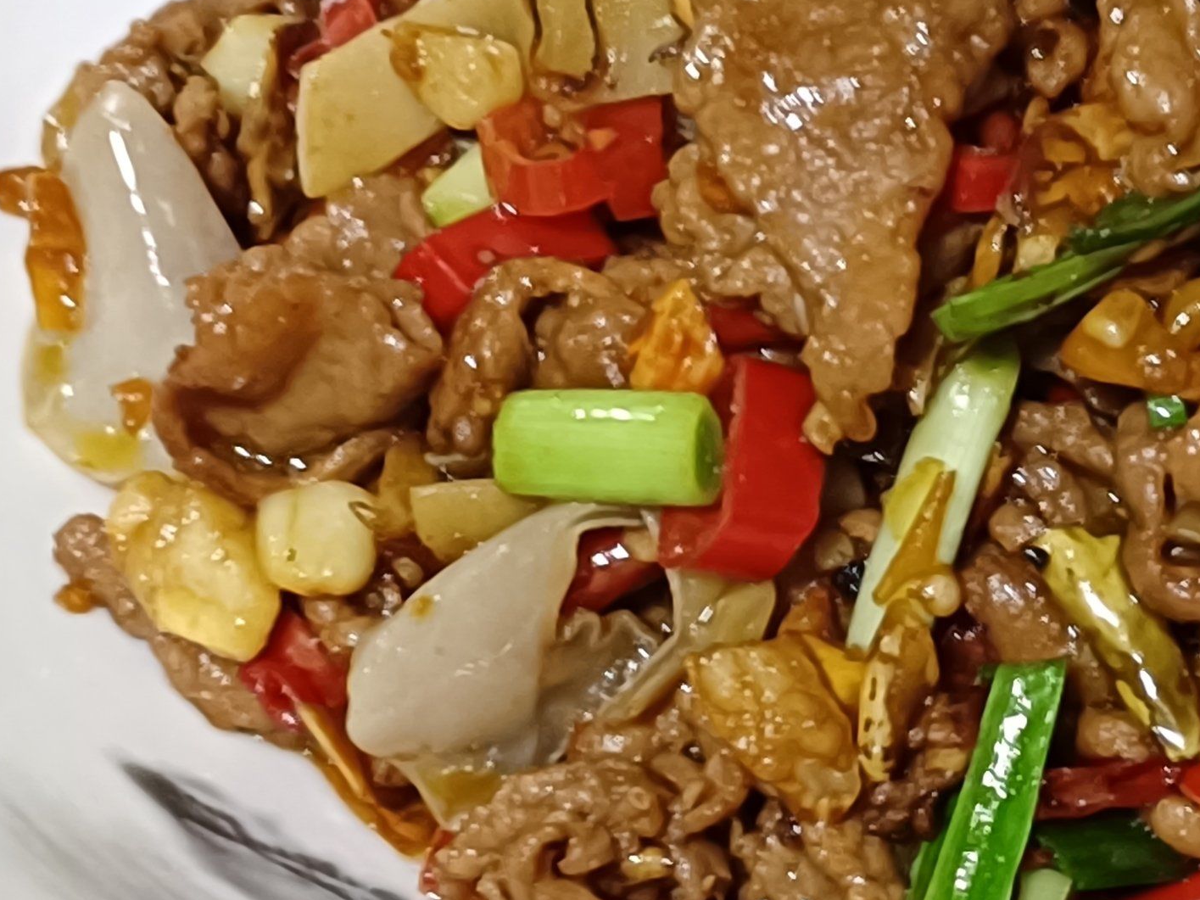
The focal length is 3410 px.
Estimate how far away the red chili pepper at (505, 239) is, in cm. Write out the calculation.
Edges: (421, 291), (595, 218)
True size ≈ 2.0 cm
Size in pixels = √((595 − 421)² + (291 − 218)²) = 189 px
Depth = focal length × true size / size in pixels = 3410 × 2.0 / 189 = 36.1 cm
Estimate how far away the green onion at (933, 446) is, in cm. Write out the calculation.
Edges: (980, 347), (867, 649)
True size ≈ 3.6 cm
Size in pixels = √((980 − 867)² + (649 − 347)²) = 322 px
Depth = focal length × true size / size in pixels = 3410 × 3.6 / 322 = 38.1 cm
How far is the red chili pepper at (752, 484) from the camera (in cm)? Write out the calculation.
Edges: (802, 370), (710, 573)
True size ≈ 2.3 cm
Size in pixels = √((802 − 710)² + (573 − 370)²) = 223 px
Depth = focal length × true size / size in pixels = 3410 × 2.3 / 223 = 35.2 cm
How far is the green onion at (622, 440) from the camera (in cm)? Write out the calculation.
Edges: (492, 439), (723, 451)
True size ≈ 2.6 cm
Size in pixels = √((723 − 492)² + (451 − 439)²) = 231 px
Depth = focal length × true size / size in pixels = 3410 × 2.6 / 231 = 38.4 cm
